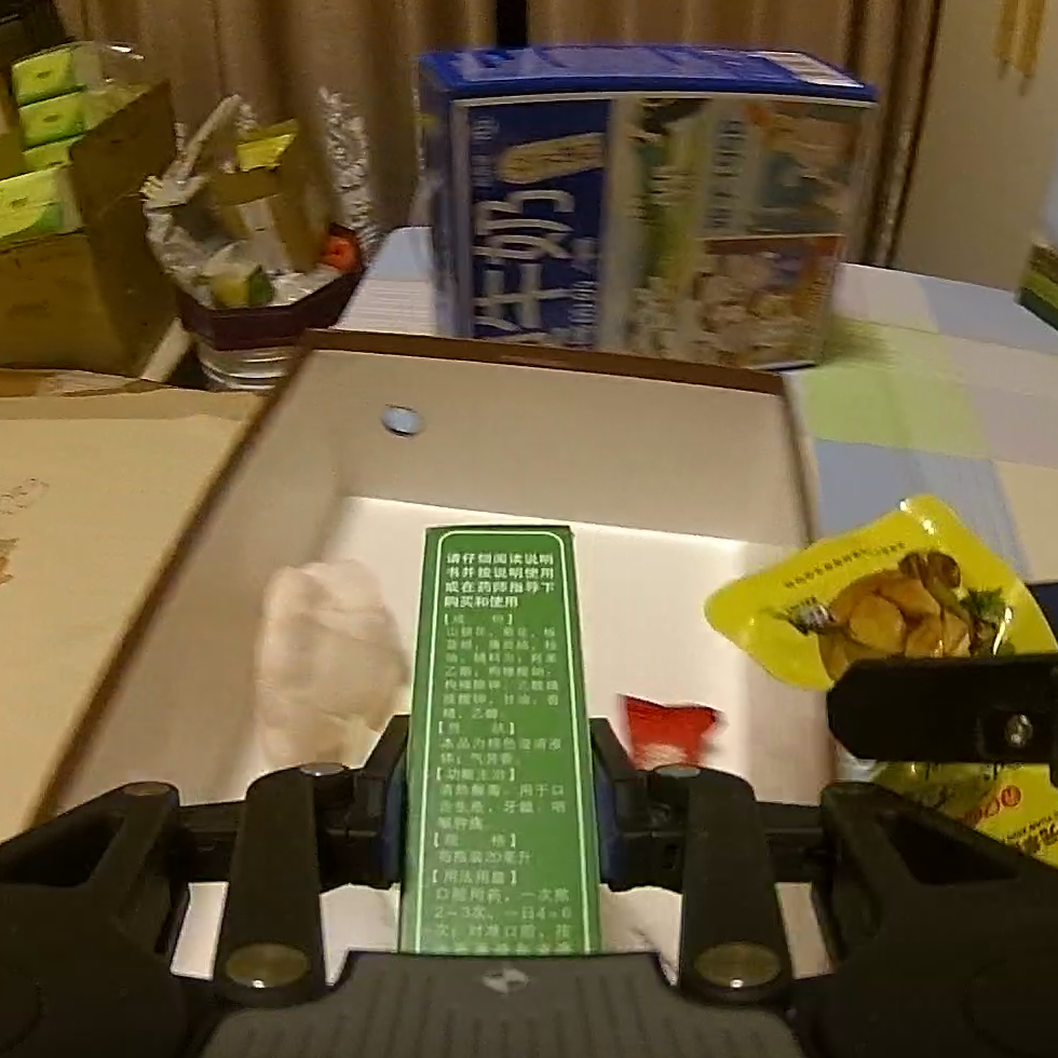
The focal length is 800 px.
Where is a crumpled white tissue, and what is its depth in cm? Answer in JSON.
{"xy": [325, 654], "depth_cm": 31.5}
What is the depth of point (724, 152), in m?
0.41
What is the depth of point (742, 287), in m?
0.48
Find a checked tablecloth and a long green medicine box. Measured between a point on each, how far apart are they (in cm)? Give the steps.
Checked tablecloth: at (1011, 417), depth ≈ 51.6 cm
Long green medicine box: at (505, 719), depth ≈ 11.9 cm
Gap in the image plane ≈ 39.8 cm
Depth gap = 51.6 − 11.9 = 39.7 cm
Straight-line distance = √(gap in the image plane² + depth gap²) = √(39.8² + 39.7²) = 56.2 cm
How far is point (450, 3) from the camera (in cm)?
123.4
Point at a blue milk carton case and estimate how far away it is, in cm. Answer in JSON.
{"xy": [633, 212], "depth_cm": 42.8}
